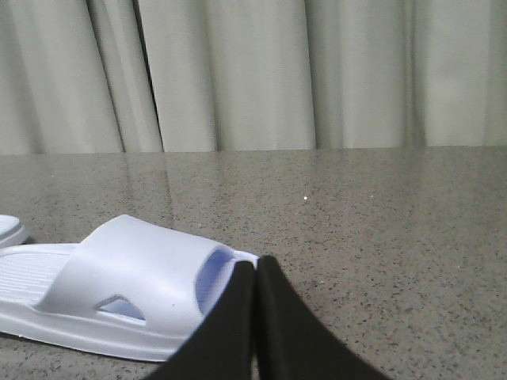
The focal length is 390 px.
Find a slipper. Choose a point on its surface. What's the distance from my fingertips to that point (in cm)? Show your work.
Where the fingertips would meet: at (258, 287), depth ~ 11.7 cm
Slipper: at (127, 292), depth ~ 22.8 cm
Forward = object depth - fingertip depth = 22.8 - 11.7 = 11.1 cm
Right of the fingertips ~ -7.6 cm
Down from the fingertips ~ 3.3 cm
Total distance = sqrt(forward**2 + right**2 + down**2) = sqrt(11.1**2 + (-7.6)**2 + 3.3**2) = 13.9 cm
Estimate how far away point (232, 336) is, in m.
0.074
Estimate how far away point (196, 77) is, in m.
0.631
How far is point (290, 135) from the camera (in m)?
0.639
